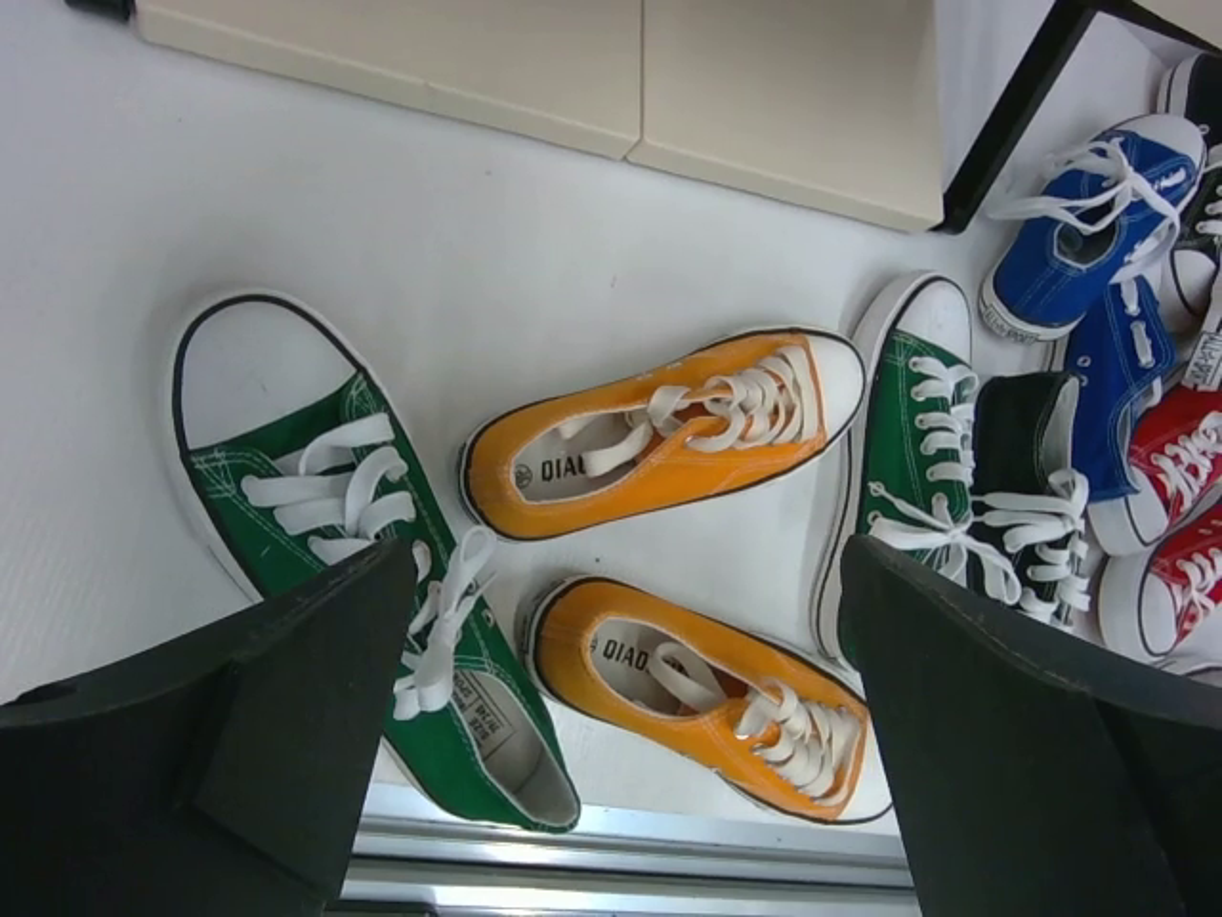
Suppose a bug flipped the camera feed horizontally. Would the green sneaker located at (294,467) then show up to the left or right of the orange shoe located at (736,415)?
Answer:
right
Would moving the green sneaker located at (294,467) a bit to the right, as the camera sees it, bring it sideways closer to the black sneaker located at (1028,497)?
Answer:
yes
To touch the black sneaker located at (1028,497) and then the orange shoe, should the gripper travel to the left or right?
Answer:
left
